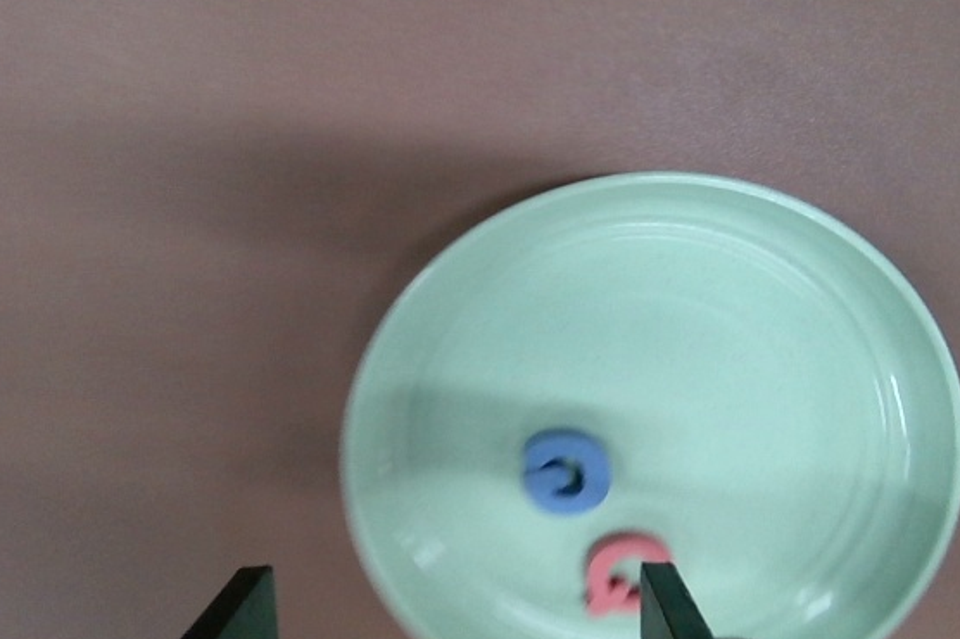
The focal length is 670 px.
Please determine the vector pointing from the gripper's fingertips to the blue round letter, with components in meters along the camera axes (x forward, y right, z up).
(0.070, 0.033, 0.013)
